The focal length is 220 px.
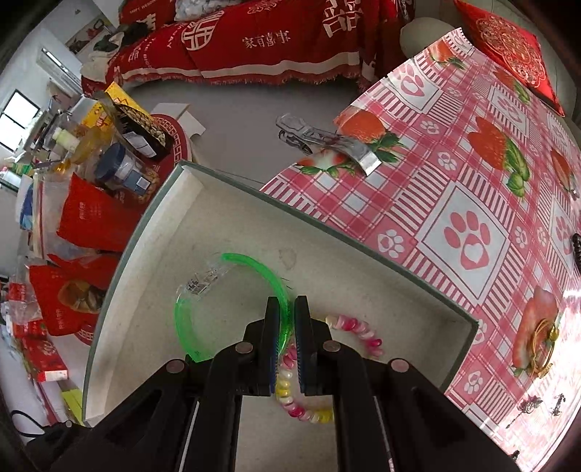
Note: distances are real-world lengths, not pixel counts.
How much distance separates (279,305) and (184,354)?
0.086m

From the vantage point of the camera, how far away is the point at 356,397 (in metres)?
0.051

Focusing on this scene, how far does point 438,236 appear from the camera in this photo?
0.422ft

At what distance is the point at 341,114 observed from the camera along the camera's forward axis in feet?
0.528

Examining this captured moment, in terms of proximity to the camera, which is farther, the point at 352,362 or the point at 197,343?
the point at 197,343

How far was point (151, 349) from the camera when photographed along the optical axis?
0.462 feet

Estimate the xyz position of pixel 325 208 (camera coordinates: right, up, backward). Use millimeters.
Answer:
(29, 27, -154)

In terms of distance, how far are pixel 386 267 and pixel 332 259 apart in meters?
0.034

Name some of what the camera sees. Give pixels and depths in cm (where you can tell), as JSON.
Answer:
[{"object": "silver clip", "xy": [327, 142], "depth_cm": 16.4}, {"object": "bracelet", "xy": [349, 327]}, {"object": "pink checked tablecloth", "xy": [454, 182], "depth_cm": 13.3}, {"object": "green translucent bangle", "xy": [182, 320]}]

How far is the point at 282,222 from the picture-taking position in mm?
129

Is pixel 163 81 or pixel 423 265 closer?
pixel 423 265

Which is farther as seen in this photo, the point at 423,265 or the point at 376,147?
the point at 376,147

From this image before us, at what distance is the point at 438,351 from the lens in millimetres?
100

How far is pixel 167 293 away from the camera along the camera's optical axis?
148 millimetres

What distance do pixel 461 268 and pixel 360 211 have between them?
85 mm

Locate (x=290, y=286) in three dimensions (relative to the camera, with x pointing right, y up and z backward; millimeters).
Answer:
(4, -23, -131)

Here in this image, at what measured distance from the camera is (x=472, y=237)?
12.1cm

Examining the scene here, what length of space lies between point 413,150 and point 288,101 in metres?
0.900
